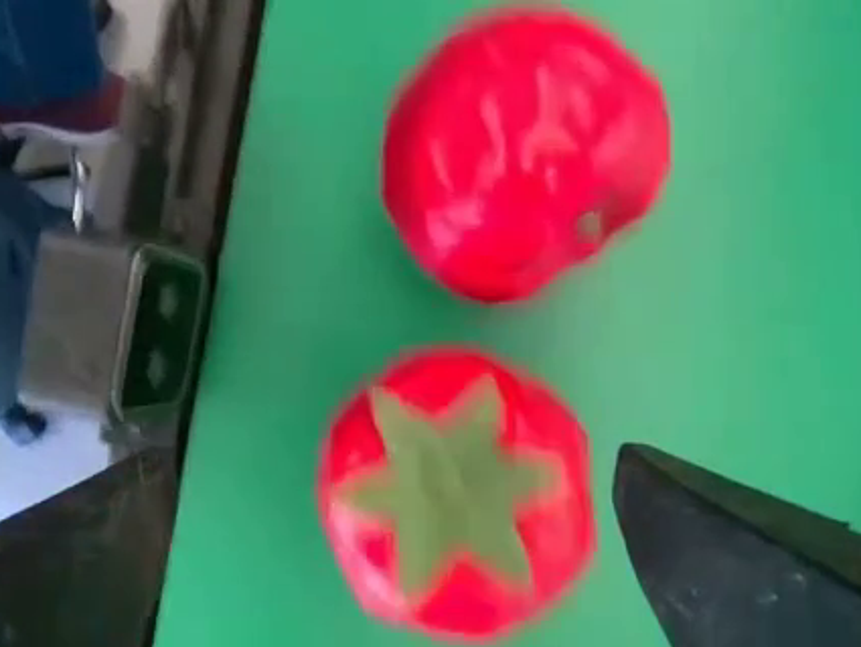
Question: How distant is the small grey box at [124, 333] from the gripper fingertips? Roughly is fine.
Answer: 8 cm

